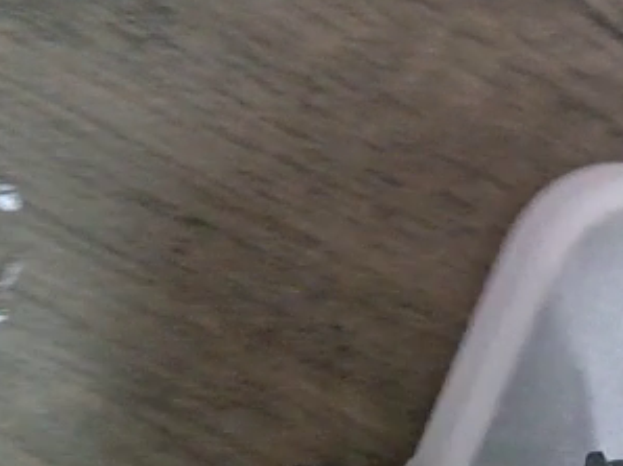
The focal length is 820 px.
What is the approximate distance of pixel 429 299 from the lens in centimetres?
9.6

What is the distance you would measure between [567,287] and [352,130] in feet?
0.10

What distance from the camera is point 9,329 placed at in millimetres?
95

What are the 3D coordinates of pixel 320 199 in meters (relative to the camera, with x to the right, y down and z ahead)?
(0.001, -0.004, 0.094)

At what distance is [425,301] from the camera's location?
0.10 meters

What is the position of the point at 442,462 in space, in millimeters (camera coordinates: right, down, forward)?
(16, 28, 98)

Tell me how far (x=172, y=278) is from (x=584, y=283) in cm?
4.8

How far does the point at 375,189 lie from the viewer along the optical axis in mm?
94

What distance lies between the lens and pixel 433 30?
91mm

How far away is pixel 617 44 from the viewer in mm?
92

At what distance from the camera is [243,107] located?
0.302ft

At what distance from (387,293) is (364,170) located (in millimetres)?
15

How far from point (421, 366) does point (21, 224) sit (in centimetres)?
4.7

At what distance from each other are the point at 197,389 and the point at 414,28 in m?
0.05

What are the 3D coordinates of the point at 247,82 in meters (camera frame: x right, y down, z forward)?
(-0.007, -0.016, 0.092)

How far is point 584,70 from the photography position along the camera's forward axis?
0.302ft

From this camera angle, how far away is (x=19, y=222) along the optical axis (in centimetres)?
9.3
